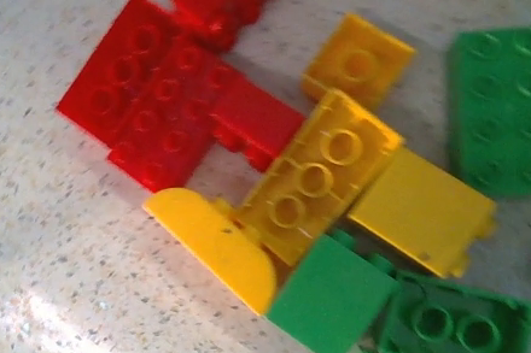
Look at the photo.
How wide must the gripper open to fit around the yellow brick at x=415, y=207? Reply in plain English. The estimated width of the yellow brick at x=415, y=207 is 0.038 metres.
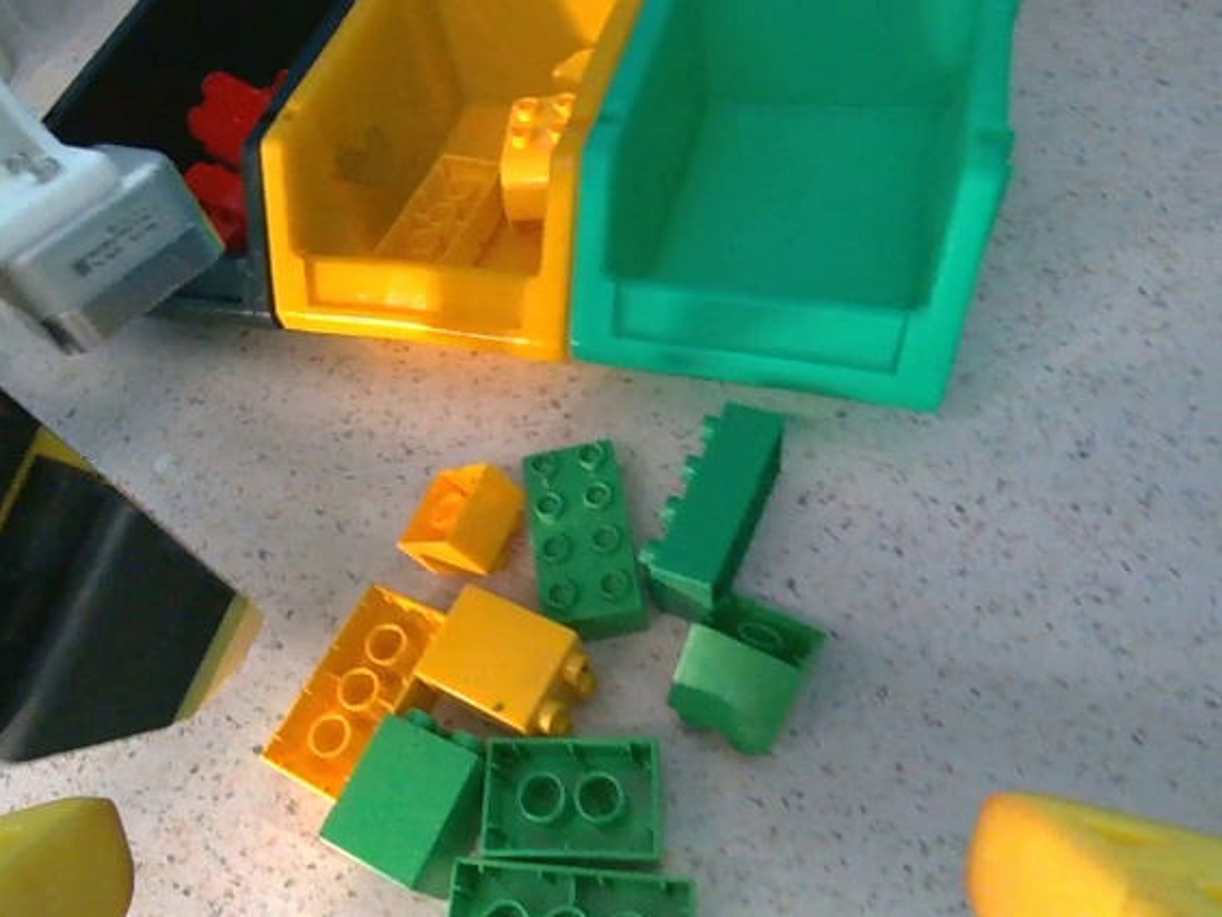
How wide must the gripper open to fit around the green brick at x=565, y=799? Reply in plain English. The estimated width of the green brick at x=565, y=799 is 0.031 metres.
